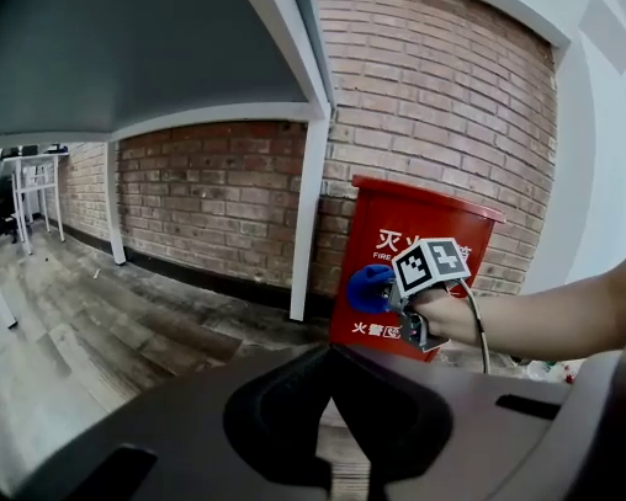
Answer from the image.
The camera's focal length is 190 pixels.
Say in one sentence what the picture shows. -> A person's hand holds a device with black-and-white markers in front of a red container by a brick wall, seen from beside a white-framed table.
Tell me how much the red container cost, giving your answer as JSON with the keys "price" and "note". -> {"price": null, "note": "The photo doesn't show what the red container cost, so I can't tell."}
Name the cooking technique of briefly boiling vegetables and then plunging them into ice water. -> Blanching
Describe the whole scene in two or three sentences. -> A low, wide-angle view shows a room with a brick wall and a grey wood-look floor, with the underside of a white-framed table overhead. A red container with white Chinese lettering stands against the wall, and a person's arm reaches in from the right holding a device with black-and-white square markers and a blue part. Dark gripper fingers are visible at the bottom of the view.
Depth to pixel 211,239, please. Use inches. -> 28.5 inches
